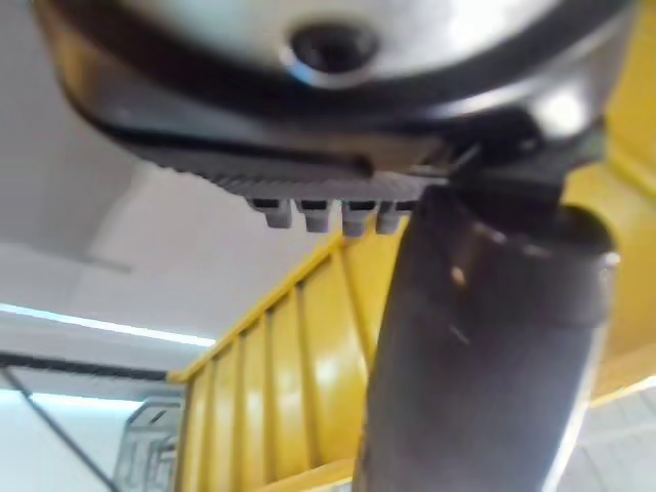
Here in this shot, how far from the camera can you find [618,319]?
0.125 meters

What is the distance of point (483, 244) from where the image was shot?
0.157ft

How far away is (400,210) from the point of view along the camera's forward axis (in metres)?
0.100

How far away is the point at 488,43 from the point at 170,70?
0.146 ft

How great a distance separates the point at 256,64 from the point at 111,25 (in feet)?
0.060

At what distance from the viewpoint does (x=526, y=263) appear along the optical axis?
0.046m

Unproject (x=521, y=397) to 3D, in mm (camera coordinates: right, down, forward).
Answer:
(30, 22, 50)

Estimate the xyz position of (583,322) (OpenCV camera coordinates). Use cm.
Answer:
(3.7, 0.9, 4.6)

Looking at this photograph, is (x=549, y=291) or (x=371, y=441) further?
(x=371, y=441)

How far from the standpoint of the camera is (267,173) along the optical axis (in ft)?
0.197

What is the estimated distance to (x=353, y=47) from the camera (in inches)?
1.70

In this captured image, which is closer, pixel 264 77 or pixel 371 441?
pixel 264 77

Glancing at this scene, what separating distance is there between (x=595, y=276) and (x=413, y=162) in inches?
1.27

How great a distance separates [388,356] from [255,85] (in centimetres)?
5.5

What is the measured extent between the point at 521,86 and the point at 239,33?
1.60 inches

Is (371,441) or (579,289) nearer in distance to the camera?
(579,289)

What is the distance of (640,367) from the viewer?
0.376 ft

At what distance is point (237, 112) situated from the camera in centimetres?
4.7

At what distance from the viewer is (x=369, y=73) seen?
4.5 cm

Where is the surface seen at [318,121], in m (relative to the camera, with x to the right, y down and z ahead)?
(-0.004, -0.022, 0.047)

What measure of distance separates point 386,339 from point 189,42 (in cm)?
6.1
